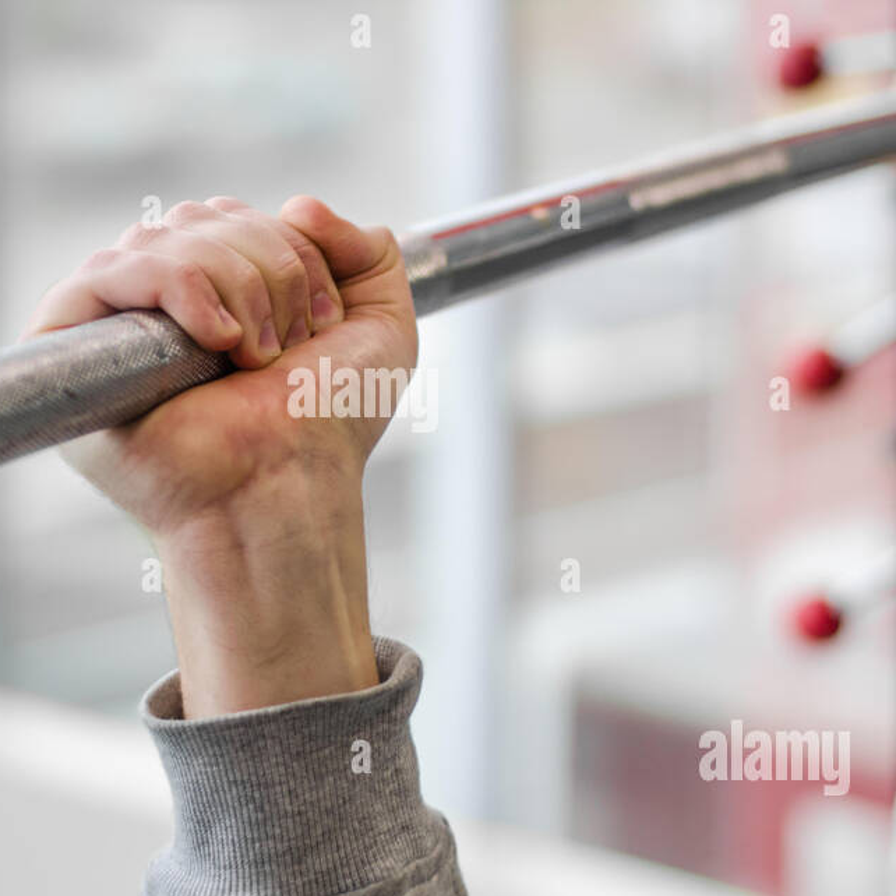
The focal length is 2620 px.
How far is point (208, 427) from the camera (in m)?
0.845
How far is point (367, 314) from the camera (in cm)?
91.7
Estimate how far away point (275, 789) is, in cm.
85.3
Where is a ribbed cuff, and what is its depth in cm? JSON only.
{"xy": [290, 793], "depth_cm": 85.4}
